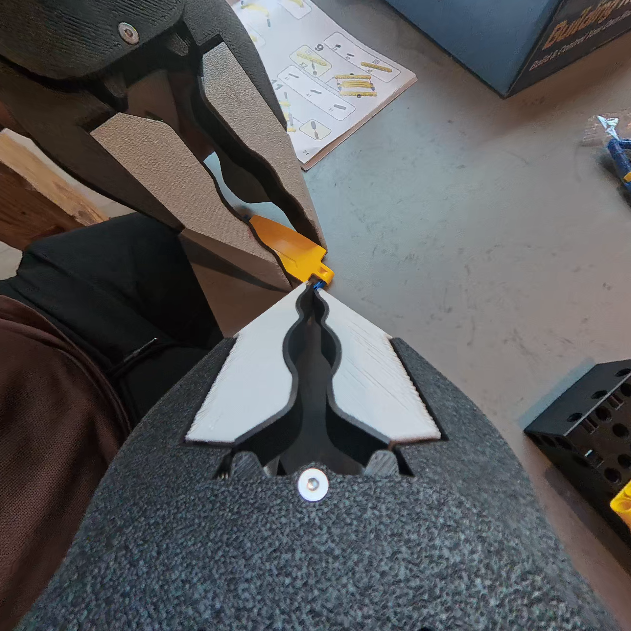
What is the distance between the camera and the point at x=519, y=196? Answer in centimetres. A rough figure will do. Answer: ~17 cm
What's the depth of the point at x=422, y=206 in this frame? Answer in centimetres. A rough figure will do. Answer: ~17 cm
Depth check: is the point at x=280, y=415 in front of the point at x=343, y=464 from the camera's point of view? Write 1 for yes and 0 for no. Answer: 1
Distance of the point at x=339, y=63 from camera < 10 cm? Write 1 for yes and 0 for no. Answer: 0
